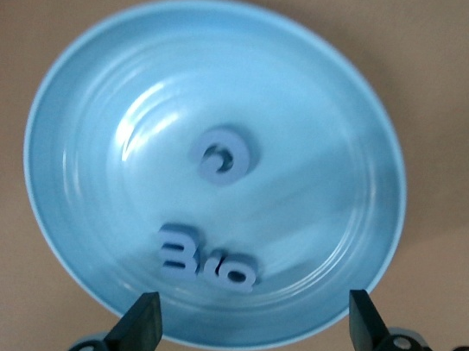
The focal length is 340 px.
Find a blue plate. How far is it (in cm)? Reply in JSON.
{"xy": [345, 122], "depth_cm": 16.5}
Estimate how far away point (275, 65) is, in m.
0.161
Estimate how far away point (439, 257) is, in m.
0.202
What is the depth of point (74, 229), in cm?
19.5
